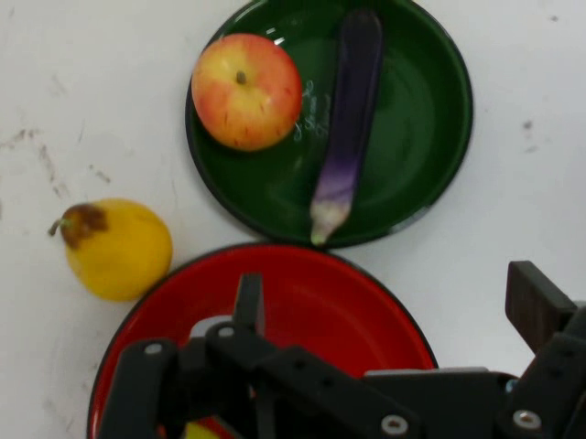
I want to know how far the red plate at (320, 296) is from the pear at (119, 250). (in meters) 0.147 m
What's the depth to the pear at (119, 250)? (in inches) 15.0 in
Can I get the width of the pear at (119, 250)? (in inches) 2.7 in
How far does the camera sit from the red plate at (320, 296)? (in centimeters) 41.1 cm
